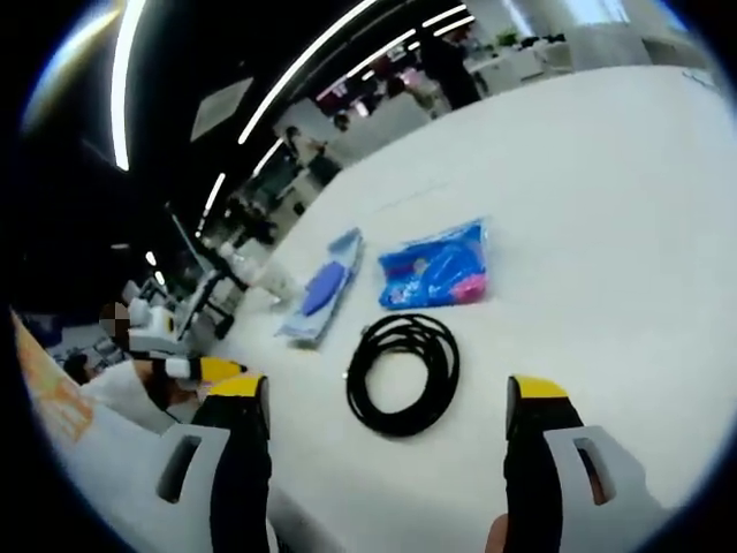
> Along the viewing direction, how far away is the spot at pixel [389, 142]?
Its depth is about 107.9 cm.
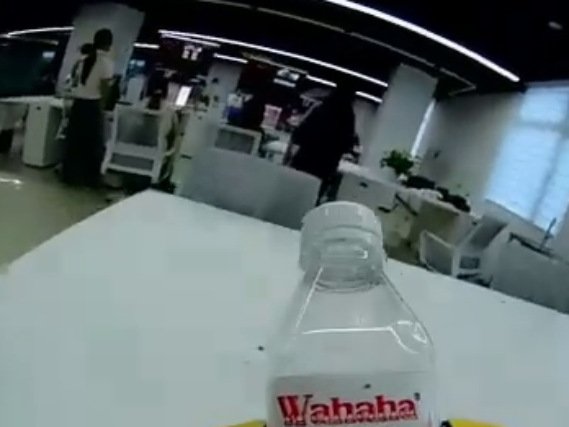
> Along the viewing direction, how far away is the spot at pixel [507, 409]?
Its depth is about 41.6 cm.
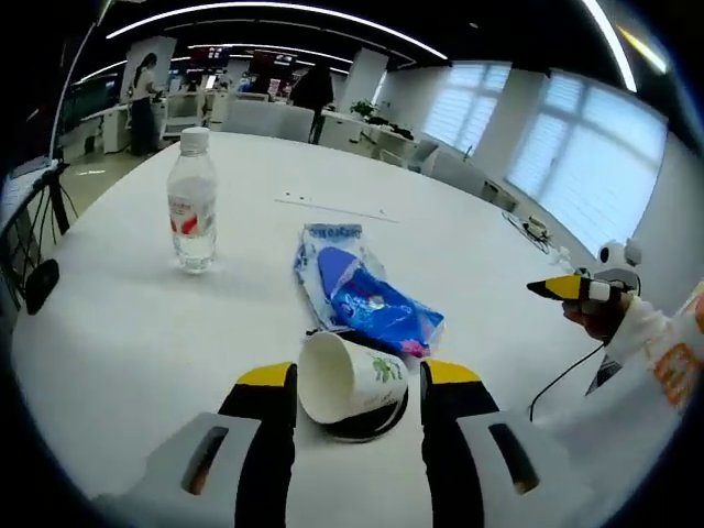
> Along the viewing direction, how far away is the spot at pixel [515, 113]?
Its depth is about 202.4 cm.
